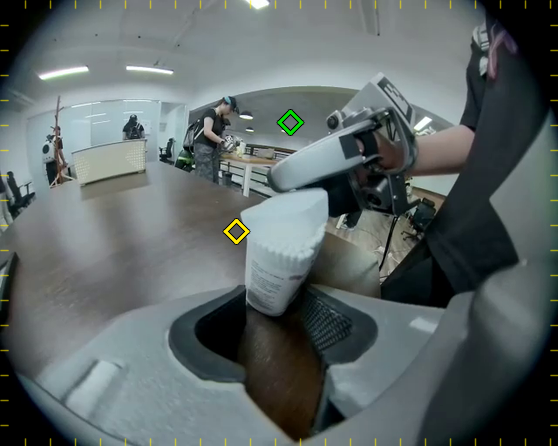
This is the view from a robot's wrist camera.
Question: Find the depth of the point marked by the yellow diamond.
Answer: approximately 20 cm

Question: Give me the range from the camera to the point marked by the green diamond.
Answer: approximately 409 cm

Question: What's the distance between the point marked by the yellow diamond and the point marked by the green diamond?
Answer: approximately 533 cm

